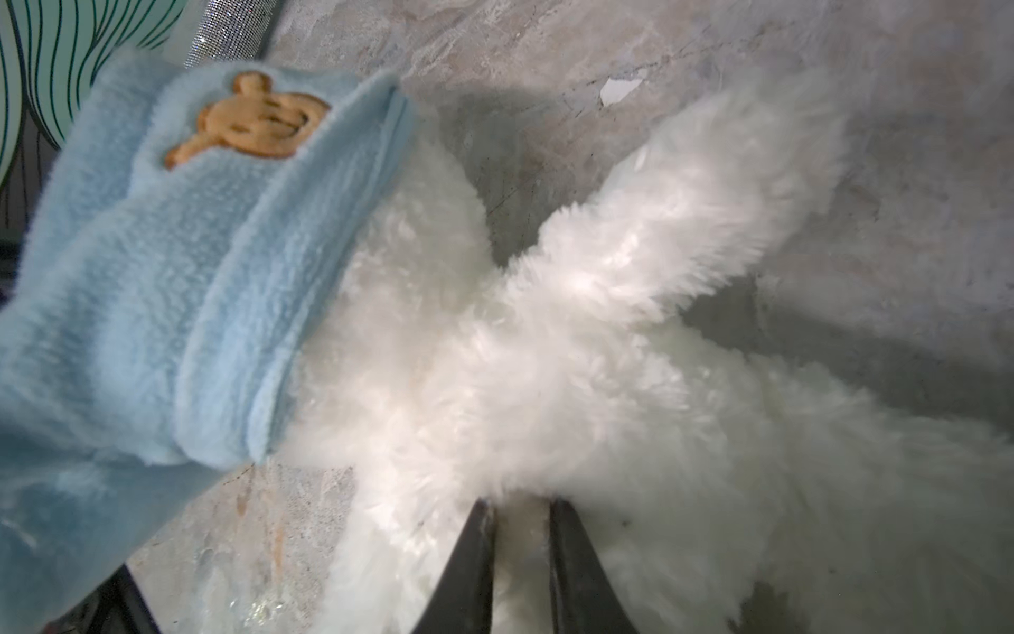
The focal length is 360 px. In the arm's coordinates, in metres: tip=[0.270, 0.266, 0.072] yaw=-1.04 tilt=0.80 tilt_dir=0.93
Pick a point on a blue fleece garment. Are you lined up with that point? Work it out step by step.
Blue fleece garment: pixel (181, 271)
Spot straight below the gripper: (517, 515)
Offset right in the image ~ -0.062 m
Offset up in the image ~ 0.054 m
Image right, in the arm's axes = (cos(yaw), sin(yaw)) = (cos(-1.04), sin(-1.04)) = (0.506, -0.862)
Image up, in the arm's axes = (-sin(yaw), cos(yaw)) = (0.862, 0.506)
Move = offset right * image right + offset up * image up = -0.062 * (0.506, -0.862) + 0.054 * (0.862, 0.506) = (0.015, 0.081) m
Target = tip + move = (0.270, 0.266) + (0.015, 0.081) = (0.285, 0.347) m
Length of the move = sqrt(0.015**2 + 0.081**2) = 0.082 m
Lined up (within 0.02 m)? 0.082 >= 0.02, so no
